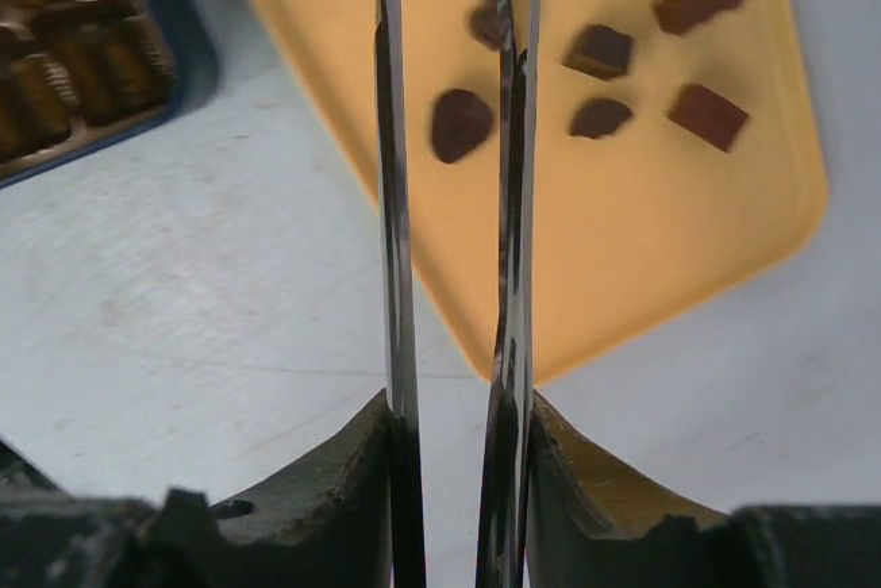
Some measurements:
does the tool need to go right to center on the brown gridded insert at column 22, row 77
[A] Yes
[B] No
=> [B] No
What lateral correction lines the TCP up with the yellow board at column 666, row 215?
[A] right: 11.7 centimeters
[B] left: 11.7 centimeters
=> [A] right: 11.7 centimeters
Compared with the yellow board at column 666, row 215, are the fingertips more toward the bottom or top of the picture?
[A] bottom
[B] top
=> [A] bottom
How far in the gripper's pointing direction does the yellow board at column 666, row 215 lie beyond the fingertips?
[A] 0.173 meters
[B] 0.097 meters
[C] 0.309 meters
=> [A] 0.173 meters
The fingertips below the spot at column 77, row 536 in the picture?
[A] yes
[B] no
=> [B] no
